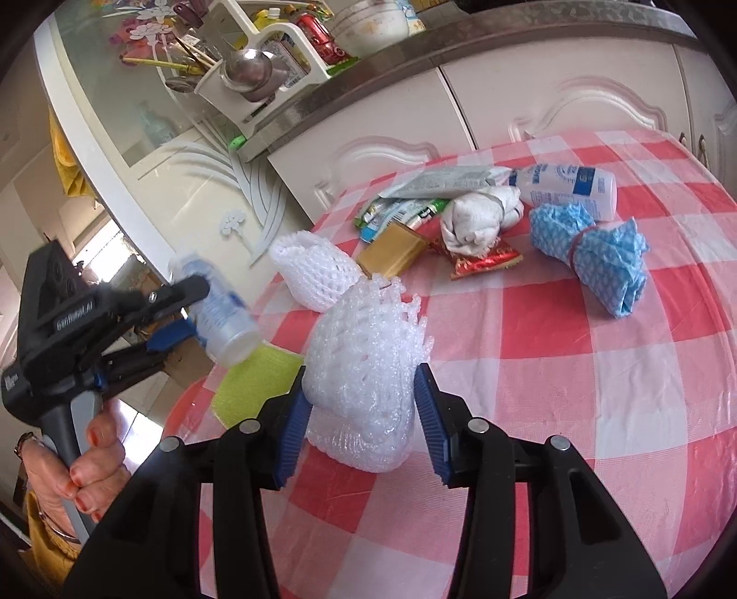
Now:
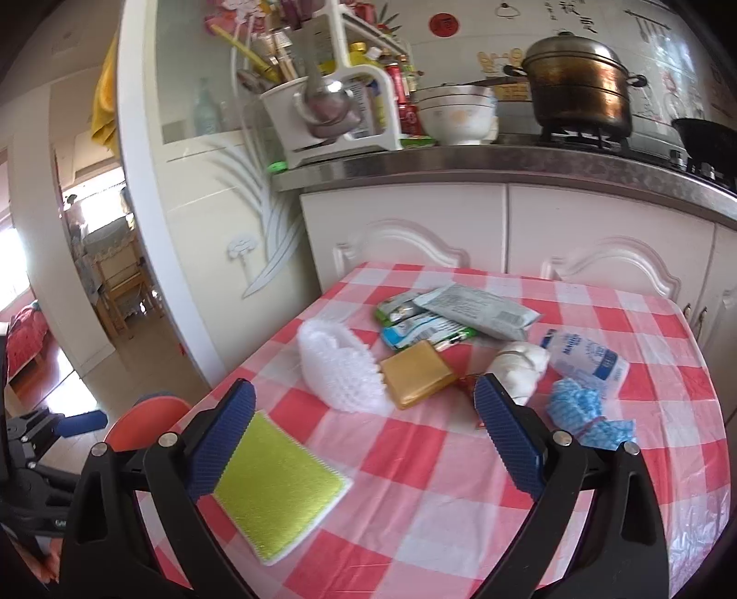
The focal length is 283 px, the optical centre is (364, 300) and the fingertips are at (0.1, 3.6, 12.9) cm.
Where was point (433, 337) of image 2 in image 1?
[403, 218]
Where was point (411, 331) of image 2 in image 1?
[382, 222]
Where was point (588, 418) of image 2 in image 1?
[574, 230]
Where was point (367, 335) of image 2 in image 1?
[349, 244]
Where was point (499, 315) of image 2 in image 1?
[462, 176]
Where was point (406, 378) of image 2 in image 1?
[381, 260]
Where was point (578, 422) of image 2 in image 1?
[565, 239]
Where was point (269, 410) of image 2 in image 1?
[271, 338]
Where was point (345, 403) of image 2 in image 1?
[325, 300]
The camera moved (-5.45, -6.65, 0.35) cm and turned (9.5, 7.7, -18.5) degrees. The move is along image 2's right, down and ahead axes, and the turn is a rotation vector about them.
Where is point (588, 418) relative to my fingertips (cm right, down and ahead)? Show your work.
Same point in image 1: (574, 230)
Lens distortion: too large to triangulate
Depth by eye ≈ 14.5 cm
Right of the camera ≈ 16.4 cm
Down from the camera ≈ 8.7 cm
Offset = (right, down, depth) − fingertips = (16.4, 8.7, 14.5) − (0.1, 3.6, 12.9) = (16.3, 5.1, 1.6) cm
Between the fingers? no
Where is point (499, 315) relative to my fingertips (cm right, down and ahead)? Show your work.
Same point in image 1: (462, 176)
Lens distortion: large, but it mostly cancels out here
With the camera's turn undone = (462, 176) rotated by (-9.5, -7.7, 18.5) degrees = (442, 260)
Parallax in x = 442 − 499 = -57 px
Pixels from centre = 442 − 364 = 78 px
Depth = (focal length × move right − pixels from centre × move ahead) ÷ parallax = (283 × (-5.45) − 78 × 0.35) ÷ (-57) = (-1542.35 − 27.3) ÷ (-57) = -1569.65 ÷ (-57) = 27.5 cm
Right of the camera ≈ 14.3 cm
Down from the camera ≈ 1.6 cm
Offset = (right, down, depth) − fingertips = (14.3, 1.6, 27.5) − (0.1, 3.6, 12.9) = (14.2, -2.0, 14.6) cm
Between the fingers? no
